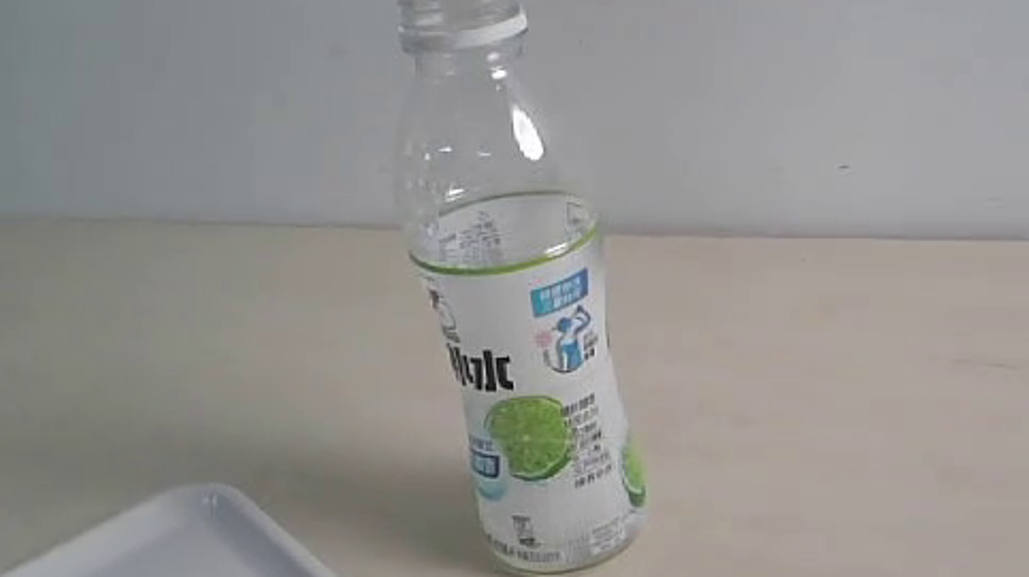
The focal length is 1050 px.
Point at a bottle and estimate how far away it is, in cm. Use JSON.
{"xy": [505, 245], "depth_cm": 36.1}
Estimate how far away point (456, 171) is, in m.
0.354
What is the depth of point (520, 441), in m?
0.401
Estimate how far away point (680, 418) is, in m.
0.524
